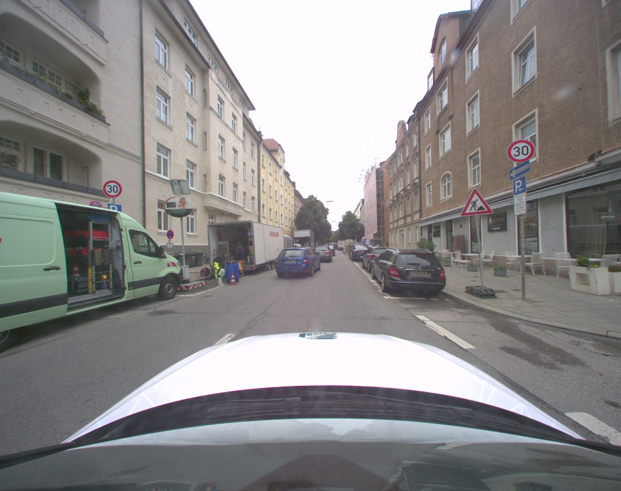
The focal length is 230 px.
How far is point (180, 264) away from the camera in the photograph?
24.4 ft

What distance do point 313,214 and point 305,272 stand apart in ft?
144

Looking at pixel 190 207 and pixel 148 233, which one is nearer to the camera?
pixel 148 233

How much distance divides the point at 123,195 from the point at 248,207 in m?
21.2

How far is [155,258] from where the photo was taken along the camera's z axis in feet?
22.1

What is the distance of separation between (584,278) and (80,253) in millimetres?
12953

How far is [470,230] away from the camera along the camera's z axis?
1465cm

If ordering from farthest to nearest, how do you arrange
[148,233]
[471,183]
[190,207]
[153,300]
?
[471,183] > [190,207] > [153,300] > [148,233]

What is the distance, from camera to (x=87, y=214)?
5465mm

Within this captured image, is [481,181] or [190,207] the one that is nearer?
[190,207]

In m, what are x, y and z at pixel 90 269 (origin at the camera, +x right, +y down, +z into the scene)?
(-5.73, 0.64, 5.94)

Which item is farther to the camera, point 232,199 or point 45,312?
point 232,199

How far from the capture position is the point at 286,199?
50.4 metres

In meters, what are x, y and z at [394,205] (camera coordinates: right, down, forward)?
(11.65, -5.64, 33.94)

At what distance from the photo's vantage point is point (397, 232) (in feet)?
106

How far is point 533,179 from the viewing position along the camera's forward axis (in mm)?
9752

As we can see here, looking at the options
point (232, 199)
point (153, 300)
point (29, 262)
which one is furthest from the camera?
point (232, 199)

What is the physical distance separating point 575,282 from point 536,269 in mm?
3844

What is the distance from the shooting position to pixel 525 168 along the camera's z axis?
573cm

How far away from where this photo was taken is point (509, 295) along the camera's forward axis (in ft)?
20.9

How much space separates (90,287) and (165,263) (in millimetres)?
1917

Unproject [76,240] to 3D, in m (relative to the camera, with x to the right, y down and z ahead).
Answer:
(-4.92, -0.08, 4.78)

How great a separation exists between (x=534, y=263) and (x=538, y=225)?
157 cm
